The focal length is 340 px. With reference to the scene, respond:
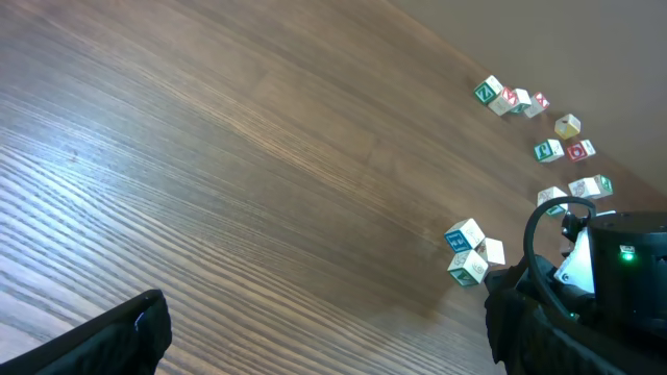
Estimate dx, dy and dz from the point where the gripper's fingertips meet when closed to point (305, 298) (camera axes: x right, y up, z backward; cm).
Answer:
(-2.7, -7.3, -23.3)

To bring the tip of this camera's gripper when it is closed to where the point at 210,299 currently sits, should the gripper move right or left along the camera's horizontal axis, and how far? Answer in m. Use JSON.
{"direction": "left", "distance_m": 0.108}

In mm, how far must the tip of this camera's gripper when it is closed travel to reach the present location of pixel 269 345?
237

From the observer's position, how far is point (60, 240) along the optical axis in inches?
10.48

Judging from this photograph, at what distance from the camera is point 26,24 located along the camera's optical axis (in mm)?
318

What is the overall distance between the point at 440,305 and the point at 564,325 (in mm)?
342

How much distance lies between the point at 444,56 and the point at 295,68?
28.9 centimetres

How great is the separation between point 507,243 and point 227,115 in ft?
1.319

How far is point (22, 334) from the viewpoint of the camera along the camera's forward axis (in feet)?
0.779

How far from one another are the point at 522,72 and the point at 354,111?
372mm

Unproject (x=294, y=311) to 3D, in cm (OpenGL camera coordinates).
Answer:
(-3.8, -11.7, -31.9)

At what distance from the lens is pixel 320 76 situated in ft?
1.461

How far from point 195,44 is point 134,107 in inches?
4.29

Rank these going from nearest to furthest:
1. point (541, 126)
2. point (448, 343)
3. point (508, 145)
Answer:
point (448, 343) < point (508, 145) < point (541, 126)

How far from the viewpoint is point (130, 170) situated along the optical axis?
30.7cm

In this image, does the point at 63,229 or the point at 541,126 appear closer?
the point at 63,229

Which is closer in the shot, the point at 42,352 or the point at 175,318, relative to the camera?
the point at 42,352

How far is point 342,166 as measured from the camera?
405 mm

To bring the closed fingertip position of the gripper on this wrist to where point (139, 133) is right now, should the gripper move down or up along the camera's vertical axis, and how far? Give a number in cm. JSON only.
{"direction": "up", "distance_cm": 8.6}

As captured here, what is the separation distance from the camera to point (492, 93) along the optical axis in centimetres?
55.8

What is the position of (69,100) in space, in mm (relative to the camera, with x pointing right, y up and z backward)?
(-244, 81, -308)

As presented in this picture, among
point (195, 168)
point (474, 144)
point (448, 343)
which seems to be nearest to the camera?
point (195, 168)

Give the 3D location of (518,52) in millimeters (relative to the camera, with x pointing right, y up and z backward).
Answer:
(320, 236, -584)

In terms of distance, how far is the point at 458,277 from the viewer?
40.6 centimetres

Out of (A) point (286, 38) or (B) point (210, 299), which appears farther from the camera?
(A) point (286, 38)

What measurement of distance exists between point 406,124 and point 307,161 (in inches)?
6.70

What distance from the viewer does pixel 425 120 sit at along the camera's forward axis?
19.56 inches
